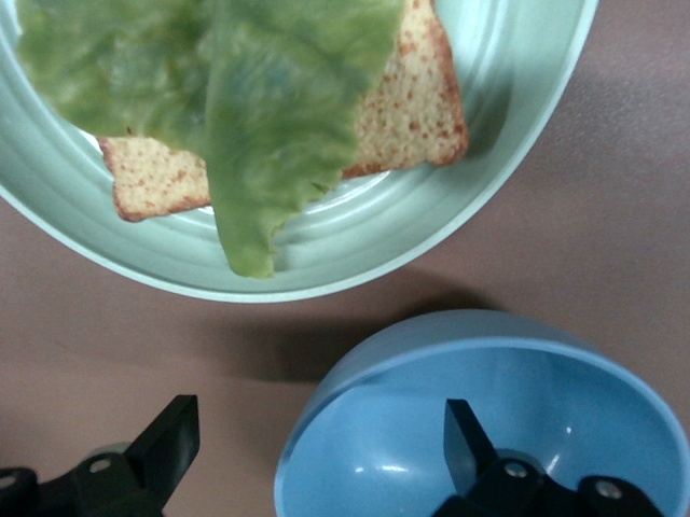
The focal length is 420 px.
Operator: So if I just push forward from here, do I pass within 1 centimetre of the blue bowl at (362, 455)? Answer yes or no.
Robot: no
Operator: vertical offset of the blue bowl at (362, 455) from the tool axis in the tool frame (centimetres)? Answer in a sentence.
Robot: For the arm to point straight at the blue bowl at (362, 455), its up/down shift in the tool frame is 2.6 centimetres down.
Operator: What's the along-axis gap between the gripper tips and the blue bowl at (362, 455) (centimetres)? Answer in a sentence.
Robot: In the gripper's forward direction, the gap from the tips to the blue bowl at (362, 455) measures 2.1 centimetres.
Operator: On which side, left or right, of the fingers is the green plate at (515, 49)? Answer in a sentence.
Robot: With respect to the fingers, the green plate at (515, 49) is located on the right.
